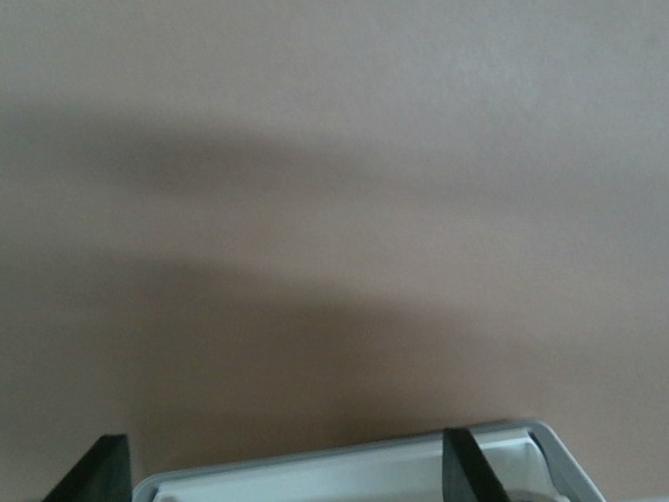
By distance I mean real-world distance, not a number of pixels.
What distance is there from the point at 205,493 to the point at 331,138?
24.6cm

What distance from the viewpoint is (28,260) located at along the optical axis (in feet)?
1.05

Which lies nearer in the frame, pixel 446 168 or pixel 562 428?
pixel 446 168

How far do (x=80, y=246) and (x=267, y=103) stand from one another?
0.14 meters

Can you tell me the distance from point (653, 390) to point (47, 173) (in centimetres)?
41.7

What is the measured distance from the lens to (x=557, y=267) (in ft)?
1.11

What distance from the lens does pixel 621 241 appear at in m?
0.34

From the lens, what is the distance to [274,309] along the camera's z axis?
0.34m

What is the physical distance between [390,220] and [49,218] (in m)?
0.21

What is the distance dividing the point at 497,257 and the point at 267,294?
14.7cm

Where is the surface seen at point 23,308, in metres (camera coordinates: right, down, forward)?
(-0.196, 0.036, 0.329)

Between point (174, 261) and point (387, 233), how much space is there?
0.13 metres

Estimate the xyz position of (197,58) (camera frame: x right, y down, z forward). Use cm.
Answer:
(-7.7, -10.8, 29.3)

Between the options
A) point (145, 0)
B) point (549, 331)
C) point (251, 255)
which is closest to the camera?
point (145, 0)

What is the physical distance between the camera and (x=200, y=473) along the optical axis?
1.187 ft

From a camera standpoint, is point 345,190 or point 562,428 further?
point 562,428

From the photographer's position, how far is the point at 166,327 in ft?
1.11

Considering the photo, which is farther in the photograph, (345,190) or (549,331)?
(549,331)

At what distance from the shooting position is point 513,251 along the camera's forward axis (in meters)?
0.34

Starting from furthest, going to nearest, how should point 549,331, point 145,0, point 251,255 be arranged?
point 549,331, point 251,255, point 145,0

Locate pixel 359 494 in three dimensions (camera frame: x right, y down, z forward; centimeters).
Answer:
(1.6, 15.8, 34.7)

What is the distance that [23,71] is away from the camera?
28.9 centimetres

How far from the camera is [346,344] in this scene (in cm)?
34.7
